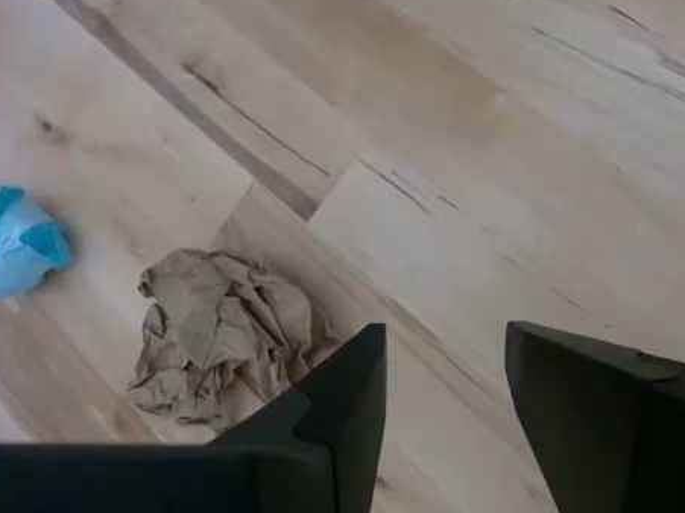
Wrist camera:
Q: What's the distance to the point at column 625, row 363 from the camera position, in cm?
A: 6.5 cm
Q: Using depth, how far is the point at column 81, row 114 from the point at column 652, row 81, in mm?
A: 252 mm
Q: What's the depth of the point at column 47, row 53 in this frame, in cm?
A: 26.3 cm
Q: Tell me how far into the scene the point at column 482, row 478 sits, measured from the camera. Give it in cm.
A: 17.5 cm
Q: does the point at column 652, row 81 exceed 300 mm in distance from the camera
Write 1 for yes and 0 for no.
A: 0
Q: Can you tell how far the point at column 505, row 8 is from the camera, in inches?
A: 7.0 in
